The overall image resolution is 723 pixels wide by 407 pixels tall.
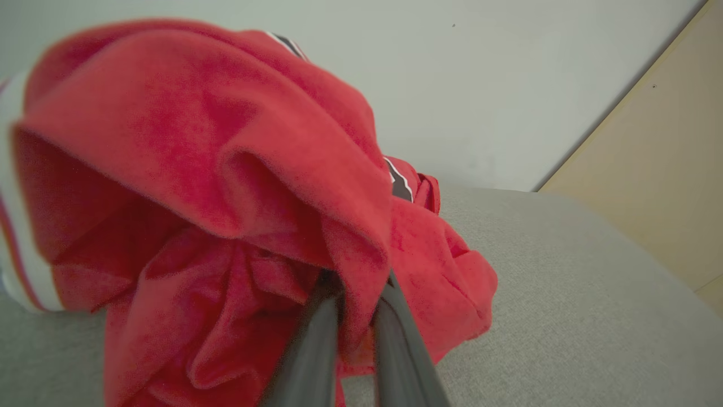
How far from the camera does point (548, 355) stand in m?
0.177

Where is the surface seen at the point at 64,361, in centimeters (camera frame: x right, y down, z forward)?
(-12.4, 5.8, 10.8)

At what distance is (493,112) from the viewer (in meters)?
0.611

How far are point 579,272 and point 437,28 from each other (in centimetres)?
41.7

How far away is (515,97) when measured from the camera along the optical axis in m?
0.606

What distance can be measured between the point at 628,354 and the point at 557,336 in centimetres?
8.0

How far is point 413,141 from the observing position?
0.592 meters

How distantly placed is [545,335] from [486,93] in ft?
1.766

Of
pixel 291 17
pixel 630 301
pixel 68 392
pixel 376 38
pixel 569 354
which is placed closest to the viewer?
pixel 68 392

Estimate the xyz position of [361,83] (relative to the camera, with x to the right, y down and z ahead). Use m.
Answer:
(0.002, -0.235, 0.459)

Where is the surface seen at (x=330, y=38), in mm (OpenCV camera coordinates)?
(-43, -271, 395)

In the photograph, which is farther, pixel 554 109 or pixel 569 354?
pixel 554 109

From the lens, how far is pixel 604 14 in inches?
21.08

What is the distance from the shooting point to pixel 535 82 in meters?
0.597

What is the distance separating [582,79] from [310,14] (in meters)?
0.667

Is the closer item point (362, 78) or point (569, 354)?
point (569, 354)

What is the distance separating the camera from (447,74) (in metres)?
0.510

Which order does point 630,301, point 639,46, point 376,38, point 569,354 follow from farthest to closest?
point 639,46 → point 376,38 → point 630,301 → point 569,354

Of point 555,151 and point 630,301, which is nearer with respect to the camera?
point 630,301

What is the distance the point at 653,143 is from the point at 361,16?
68.7 centimetres

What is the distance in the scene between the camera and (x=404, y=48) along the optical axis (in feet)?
1.467

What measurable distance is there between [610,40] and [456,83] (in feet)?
1.324

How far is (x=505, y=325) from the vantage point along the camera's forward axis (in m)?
0.186
